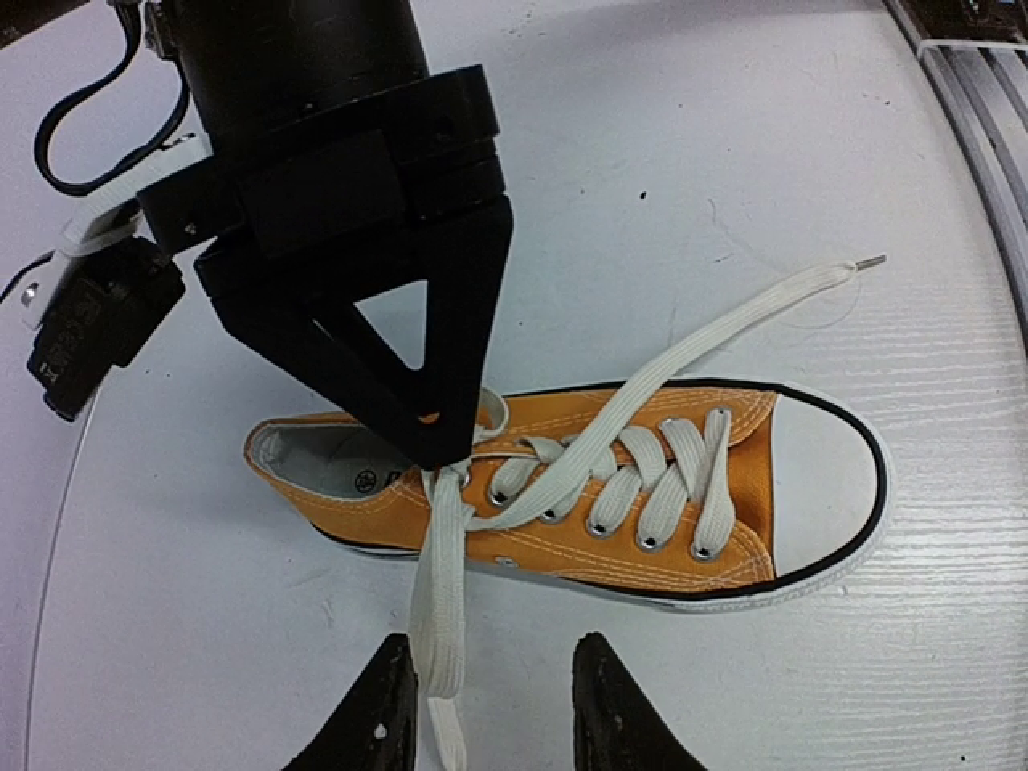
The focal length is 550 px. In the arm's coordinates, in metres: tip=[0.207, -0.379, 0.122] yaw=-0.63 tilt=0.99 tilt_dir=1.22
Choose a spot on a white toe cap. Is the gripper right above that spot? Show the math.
White toe cap: pixel (823, 458)
Where the gripper would land: (625, 644)
Error right in the image ≈ 0.078 m
Error up in the image ≈ 0.049 m
Image right, in the arm's axes = (cos(yaw), sin(yaw)) = (cos(-0.63), sin(-0.63)) = (0.808, -0.589)
Image up, in the arm's axes = (-sin(yaw), cos(yaw)) = (0.589, 0.808)
Move = error right * image right + error up * image up = 0.078 * (0.808, -0.589) + 0.049 * (0.589, 0.808) = (0.092, -0.006) m
New position = tip + move = (0.207, -0.379) + (0.092, -0.006) = (0.299, -0.385) m
Length of the move = sqrt(0.092^2 + (-0.006)^2) = 0.092 m
Lined up (within 0.02 m)? 0.092 >= 0.02, so no
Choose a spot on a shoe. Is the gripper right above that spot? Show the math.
Shoe: pixel (654, 489)
Where the gripper would land: (625, 644)
Error right in the image ≈ 0.022 m
Error up in the image ≈ 0.048 m
Image right, in the arm's axes = (cos(yaw), sin(yaw)) = (cos(-0.63), sin(-0.63)) = (0.808, -0.589)
Image up, in the arm's axes = (-sin(yaw), cos(yaw)) = (0.589, 0.808)
Move = error right * image right + error up * image up = 0.022 * (0.808, -0.589) + 0.048 * (0.589, 0.808) = (0.046, 0.026) m
New position = tip + move = (0.207, -0.379) + (0.046, 0.026) = (0.253, -0.353) m
Length of the move = sqrt(0.046^2 + 0.026^2) = 0.053 m
Lined up (within 0.02 m)? 0.053 >= 0.02, so no
